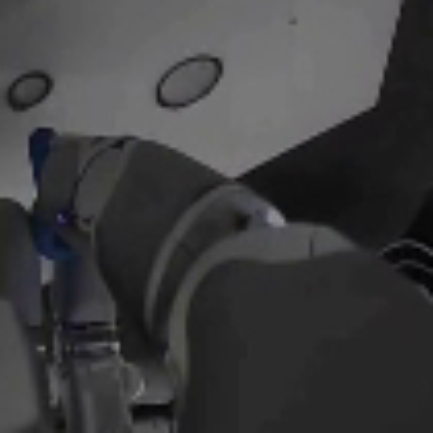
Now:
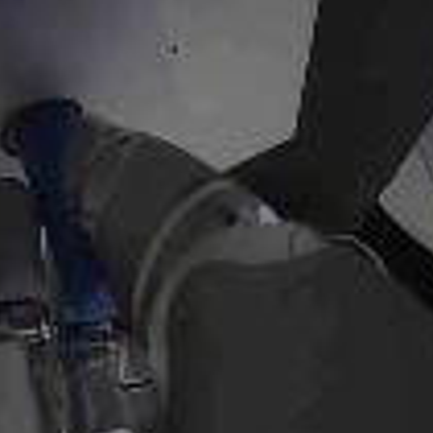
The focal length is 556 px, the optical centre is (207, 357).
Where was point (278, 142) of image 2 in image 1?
[360, 111]
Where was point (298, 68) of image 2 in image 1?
[387, 41]
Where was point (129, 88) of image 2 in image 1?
[256, 53]
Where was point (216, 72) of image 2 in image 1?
[323, 42]
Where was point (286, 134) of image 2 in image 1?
[369, 104]
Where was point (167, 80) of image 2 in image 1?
[286, 47]
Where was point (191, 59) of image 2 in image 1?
[306, 30]
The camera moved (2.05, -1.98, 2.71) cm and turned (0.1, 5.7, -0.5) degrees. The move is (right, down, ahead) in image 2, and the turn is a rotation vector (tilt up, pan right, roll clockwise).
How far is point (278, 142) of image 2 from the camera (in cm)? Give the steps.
In image 1: (360, 111)
Lens distortion: too large to triangulate
Estimated depth ≈ 23.1 cm
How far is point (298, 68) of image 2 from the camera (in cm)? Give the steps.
In image 1: (387, 41)
Lens distortion: too large to triangulate
Estimated depth ≈ 18.0 cm
